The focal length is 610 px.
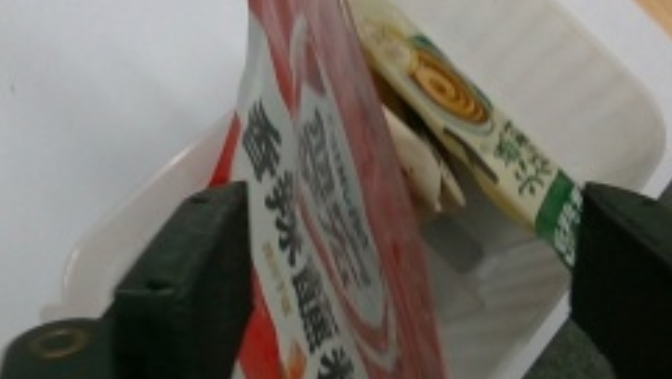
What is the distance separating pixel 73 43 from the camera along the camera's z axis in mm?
307

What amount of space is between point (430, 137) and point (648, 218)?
12.2cm

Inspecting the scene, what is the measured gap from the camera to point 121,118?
301 mm

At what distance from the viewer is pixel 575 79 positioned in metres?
0.277

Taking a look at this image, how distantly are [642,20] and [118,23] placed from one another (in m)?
0.326

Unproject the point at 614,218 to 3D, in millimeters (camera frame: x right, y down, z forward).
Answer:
(41, 4, 88)

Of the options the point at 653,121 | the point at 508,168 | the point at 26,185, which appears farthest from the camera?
the point at 26,185

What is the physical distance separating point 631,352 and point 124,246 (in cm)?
23.6

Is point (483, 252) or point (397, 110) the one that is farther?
point (483, 252)

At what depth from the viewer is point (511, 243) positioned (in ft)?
1.048

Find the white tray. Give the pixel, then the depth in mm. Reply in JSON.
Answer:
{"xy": [550, 62], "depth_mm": 280}

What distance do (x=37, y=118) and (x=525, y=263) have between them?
24.9 centimetres

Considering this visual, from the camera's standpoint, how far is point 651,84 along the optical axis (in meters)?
0.377

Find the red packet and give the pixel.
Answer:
(330, 271)

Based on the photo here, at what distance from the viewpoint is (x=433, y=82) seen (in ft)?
0.658

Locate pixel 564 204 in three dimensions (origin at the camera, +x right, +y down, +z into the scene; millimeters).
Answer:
(77, 5, 200)

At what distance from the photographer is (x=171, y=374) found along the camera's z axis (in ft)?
0.232

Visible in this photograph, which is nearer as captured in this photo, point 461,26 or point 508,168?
point 508,168

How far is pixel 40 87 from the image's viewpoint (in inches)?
11.72
